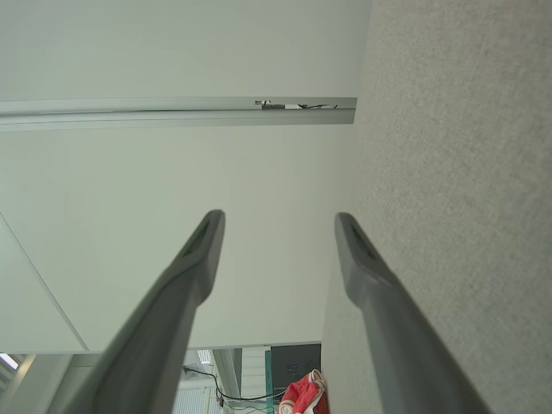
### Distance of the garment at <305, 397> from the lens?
576 mm from the camera.

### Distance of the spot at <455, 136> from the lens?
164 mm from the camera.

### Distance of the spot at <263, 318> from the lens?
1121 mm from the camera.

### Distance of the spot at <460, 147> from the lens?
161 mm from the camera.

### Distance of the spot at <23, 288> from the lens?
957 mm from the camera.

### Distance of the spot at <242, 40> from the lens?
568 mm from the camera.

